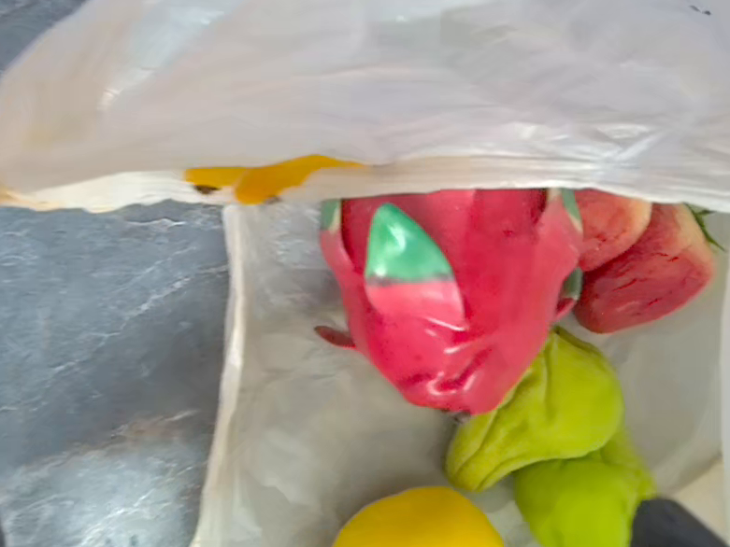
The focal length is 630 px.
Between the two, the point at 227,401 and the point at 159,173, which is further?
the point at 227,401

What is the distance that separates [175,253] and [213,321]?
3.4 cm

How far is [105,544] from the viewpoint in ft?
0.91

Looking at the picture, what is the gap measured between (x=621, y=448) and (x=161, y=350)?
0.735 feet

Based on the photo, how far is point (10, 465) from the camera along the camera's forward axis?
25.3cm

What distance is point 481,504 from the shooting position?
1.108 feet

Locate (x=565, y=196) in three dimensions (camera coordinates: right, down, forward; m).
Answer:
(0.069, -0.027, 0.228)

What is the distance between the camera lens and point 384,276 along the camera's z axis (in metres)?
0.21

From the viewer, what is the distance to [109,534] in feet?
0.91

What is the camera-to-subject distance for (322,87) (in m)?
0.13

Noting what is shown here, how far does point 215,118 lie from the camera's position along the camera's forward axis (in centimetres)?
12.6

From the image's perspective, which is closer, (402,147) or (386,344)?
(402,147)

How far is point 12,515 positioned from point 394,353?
0.559 feet

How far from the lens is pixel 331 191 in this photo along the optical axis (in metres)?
0.13

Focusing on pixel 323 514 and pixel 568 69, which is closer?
pixel 568 69

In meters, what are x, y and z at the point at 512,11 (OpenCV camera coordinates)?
(0.036, -0.062, 0.155)

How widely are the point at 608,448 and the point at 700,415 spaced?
0.10m

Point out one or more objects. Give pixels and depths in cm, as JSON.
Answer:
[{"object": "fruits", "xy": [452, 301], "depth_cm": 20.8}]
